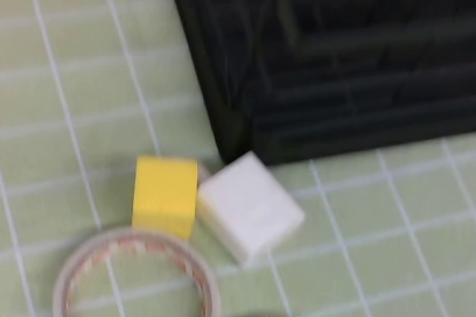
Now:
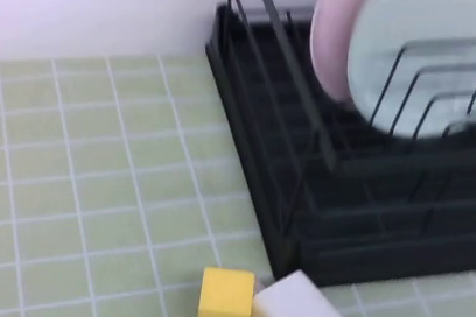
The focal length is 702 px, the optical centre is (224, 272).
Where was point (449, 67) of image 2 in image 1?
out of view
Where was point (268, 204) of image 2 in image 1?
[211, 63]
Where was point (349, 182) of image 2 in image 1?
[306, 28]
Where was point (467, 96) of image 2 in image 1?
out of view
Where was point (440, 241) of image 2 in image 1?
[412, 108]
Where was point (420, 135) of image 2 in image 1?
out of view
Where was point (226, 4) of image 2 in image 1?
out of view
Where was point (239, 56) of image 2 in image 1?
out of view
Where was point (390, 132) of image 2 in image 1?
out of view
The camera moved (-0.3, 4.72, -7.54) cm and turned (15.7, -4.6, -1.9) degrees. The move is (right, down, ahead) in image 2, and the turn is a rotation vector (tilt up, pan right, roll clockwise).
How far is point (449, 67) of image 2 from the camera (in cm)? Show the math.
Match in image 1: out of view, so can't triangulate
Estimated depth ≈ 60.6 cm
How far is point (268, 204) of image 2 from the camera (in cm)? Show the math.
Match in image 1: (211, 63)
Lens distortion: small
With the camera's turn undone = (211, 63) rotated by (-15.7, 4.6, 1.9) degrees = (271, 262)
Disparity in y = 262 − 204 = 58 px
Pixels from centre = 262 − 272 = -10 px
Depth = (focal length × move down − pixels from centre × move ahead) / disparity = (702 × 4.72 − (-10) × (-7.54)) / 58 = (3313.44 − 75.4) / 58 = 3238.04 / 58 = 55.8 cm
